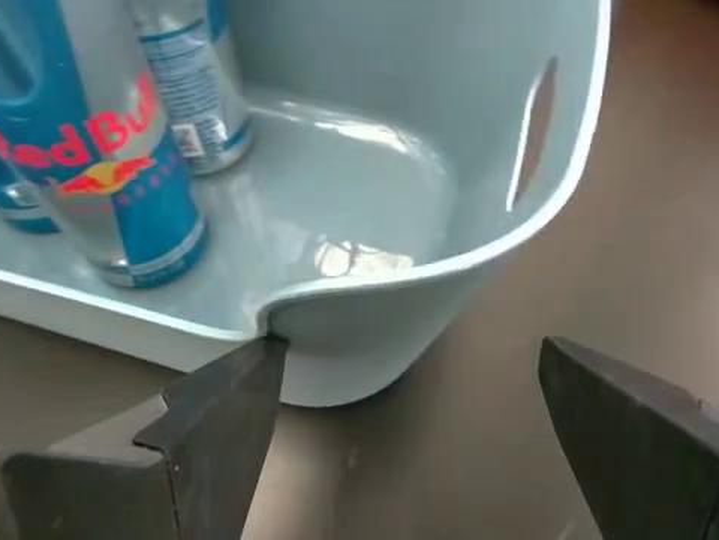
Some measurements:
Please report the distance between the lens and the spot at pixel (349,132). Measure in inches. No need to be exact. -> about 10 in
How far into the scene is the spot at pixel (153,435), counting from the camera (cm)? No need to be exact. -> about 6 cm
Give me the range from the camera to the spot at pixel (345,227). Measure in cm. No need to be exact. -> about 22 cm
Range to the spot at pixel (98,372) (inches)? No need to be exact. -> about 8 in
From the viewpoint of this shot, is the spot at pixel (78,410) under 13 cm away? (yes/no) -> no
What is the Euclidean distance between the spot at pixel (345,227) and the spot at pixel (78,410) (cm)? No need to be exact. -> about 13 cm
